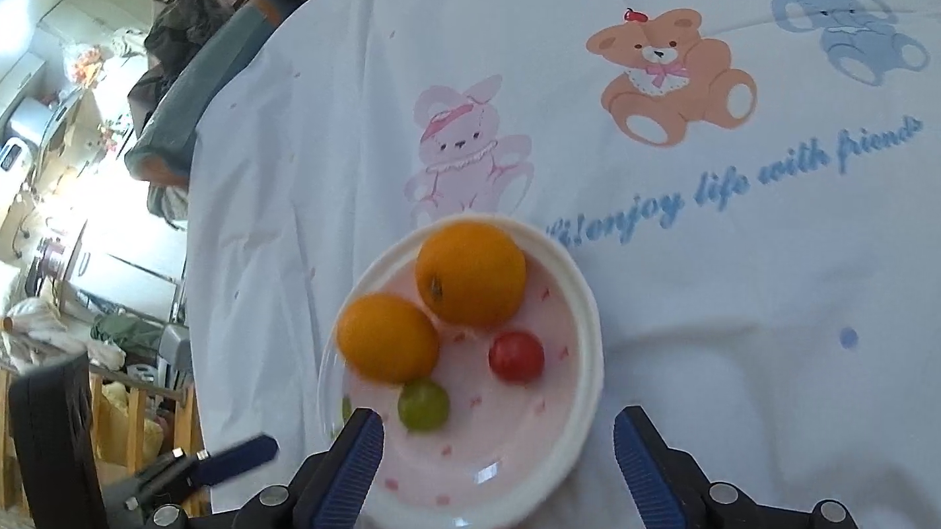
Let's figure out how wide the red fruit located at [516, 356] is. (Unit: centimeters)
2.9 cm
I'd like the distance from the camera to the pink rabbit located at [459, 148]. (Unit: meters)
0.300 m
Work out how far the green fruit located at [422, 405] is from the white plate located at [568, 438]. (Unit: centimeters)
8.8 cm
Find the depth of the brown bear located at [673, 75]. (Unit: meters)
0.220 m
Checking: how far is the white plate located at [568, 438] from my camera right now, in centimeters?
18.1 cm
